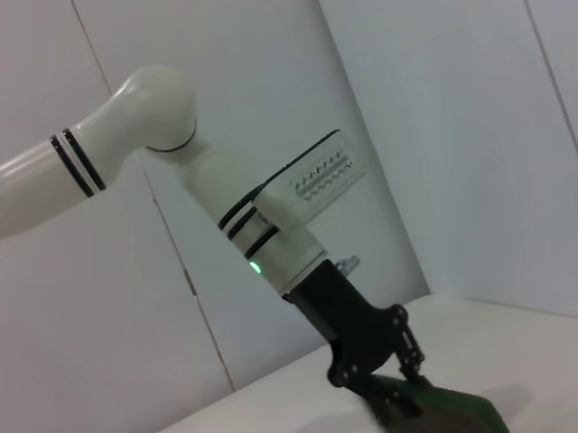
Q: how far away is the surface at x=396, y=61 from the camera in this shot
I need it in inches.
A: It's about 28.6 in away.
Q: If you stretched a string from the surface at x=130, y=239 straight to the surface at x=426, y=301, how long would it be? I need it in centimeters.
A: They're about 46.4 cm apart.
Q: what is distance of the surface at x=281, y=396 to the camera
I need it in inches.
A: Looks like 29.3 in.
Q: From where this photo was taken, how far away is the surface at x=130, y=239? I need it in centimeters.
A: 76.2 cm.
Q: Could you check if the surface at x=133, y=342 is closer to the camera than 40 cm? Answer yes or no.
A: no
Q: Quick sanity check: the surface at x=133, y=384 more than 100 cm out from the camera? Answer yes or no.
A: no
